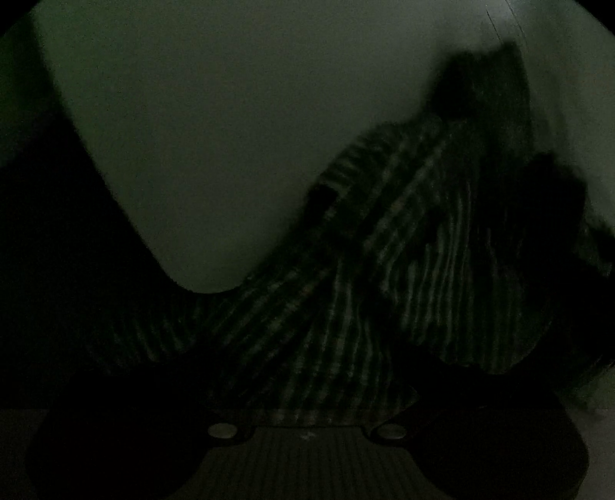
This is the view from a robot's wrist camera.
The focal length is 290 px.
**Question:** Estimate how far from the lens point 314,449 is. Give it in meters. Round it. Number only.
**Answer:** 0.06

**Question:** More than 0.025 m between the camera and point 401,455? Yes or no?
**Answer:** yes

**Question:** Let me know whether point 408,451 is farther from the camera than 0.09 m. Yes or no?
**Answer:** no

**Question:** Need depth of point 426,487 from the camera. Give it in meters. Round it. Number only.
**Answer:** 0.04

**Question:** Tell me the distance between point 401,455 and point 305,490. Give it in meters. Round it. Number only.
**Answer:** 0.02

